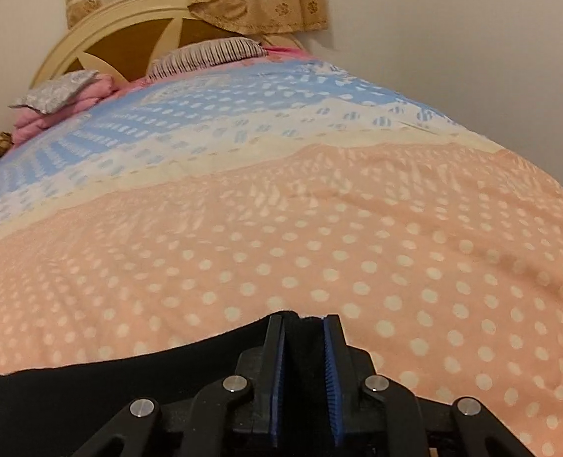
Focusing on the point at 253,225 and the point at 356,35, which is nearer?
the point at 253,225

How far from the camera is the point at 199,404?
6.5 centimetres

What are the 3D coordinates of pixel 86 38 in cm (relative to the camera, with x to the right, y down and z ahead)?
(-114.1, -110.8, 122.8)

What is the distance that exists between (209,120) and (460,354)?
556 mm

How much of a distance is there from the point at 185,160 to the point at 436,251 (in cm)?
35.1

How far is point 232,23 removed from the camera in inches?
54.38

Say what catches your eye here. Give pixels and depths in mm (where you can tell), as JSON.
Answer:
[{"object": "bedspread", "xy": [347, 225], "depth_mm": 237}, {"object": "pants", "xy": [75, 393]}, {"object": "headboard", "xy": [119, 31], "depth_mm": 1270}]

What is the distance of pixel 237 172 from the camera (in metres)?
0.353

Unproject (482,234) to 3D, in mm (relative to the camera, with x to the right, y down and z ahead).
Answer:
(164, 3, 210)

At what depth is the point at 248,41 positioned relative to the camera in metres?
1.335

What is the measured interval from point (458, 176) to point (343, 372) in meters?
0.292

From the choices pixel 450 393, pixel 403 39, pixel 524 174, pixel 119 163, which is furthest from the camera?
pixel 403 39

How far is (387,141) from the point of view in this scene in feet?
1.251

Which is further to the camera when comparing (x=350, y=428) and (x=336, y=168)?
(x=336, y=168)

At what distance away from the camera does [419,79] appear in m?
1.366

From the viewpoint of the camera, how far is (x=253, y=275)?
20.5 centimetres

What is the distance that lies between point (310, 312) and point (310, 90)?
581mm

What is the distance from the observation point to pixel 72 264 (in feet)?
0.824
